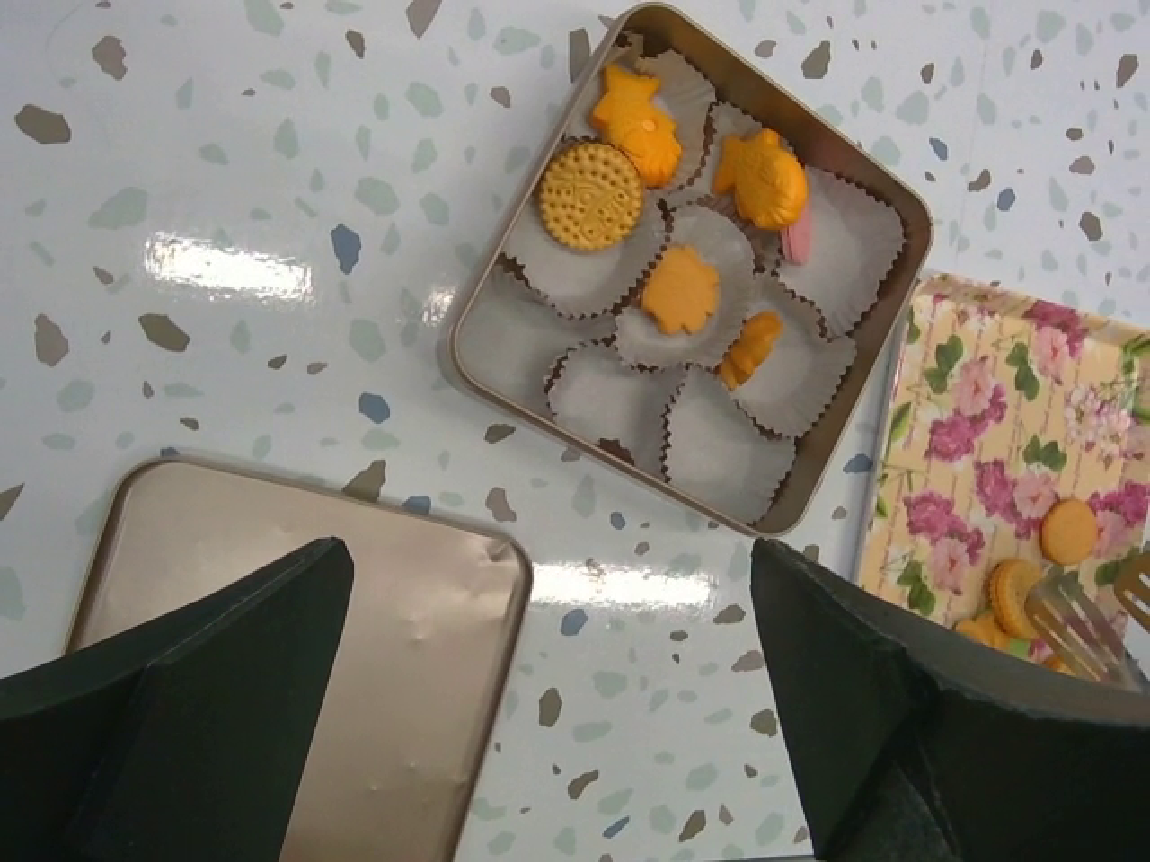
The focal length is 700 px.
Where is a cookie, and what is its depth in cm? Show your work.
Position in the image: (588, 187)
Endpoints: (590, 142), (590, 250)
Size in pixels = 250 − 142 = 108 px
True size ≈ 4.8 cm
Distance from the camera = focal length × true size / size in pixels = 700 × 4.8 / 108 = 31.1 cm
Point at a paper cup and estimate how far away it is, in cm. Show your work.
Position in the image: (721, 458)
Endpoints: (668, 417), (783, 480)
Size in pixels = √((783 − 668)² + (480 − 417)²) = 131 px
True size ≈ 6.7 cm
Distance from the camera = focal length × true size / size in pixels = 700 × 6.7 / 131 = 35.8 cm
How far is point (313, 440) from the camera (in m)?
0.317
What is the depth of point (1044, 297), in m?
0.436
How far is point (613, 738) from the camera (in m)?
0.371
